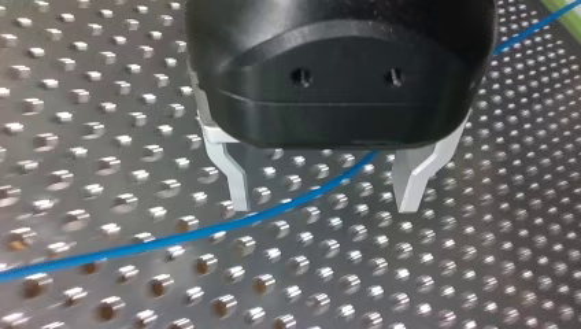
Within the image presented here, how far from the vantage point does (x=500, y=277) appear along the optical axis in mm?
242

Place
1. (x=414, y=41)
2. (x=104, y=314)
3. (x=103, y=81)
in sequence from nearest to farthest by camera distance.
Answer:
(x=414, y=41) → (x=104, y=314) → (x=103, y=81)

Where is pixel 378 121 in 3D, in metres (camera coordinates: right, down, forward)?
(0.018, -0.012, 0.087)

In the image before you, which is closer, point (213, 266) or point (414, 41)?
point (414, 41)

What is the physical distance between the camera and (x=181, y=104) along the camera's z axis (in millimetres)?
219

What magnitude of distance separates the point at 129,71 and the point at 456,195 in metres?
0.20

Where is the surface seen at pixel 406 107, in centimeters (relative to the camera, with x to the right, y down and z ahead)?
(2.2, -1.4, 8.4)

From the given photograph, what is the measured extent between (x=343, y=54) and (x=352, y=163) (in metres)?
0.17

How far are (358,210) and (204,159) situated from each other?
0.09m

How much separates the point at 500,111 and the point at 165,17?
248 millimetres

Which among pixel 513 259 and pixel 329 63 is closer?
pixel 329 63

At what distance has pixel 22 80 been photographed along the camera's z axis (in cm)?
19.4

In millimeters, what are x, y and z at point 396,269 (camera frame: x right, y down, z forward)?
(53, 48, 219)

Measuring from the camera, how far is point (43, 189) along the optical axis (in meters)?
0.17

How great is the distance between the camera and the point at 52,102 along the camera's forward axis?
194 mm

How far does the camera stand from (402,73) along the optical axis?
0.08 m

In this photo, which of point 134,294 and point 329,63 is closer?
point 329,63

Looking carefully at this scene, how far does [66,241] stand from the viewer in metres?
0.17

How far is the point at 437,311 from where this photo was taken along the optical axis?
21.6 cm

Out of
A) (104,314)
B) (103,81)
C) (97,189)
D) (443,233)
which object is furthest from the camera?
(443,233)

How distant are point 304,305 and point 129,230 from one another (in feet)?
0.28

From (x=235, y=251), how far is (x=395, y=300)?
0.278 feet

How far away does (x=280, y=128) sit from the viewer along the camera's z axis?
0.09 m
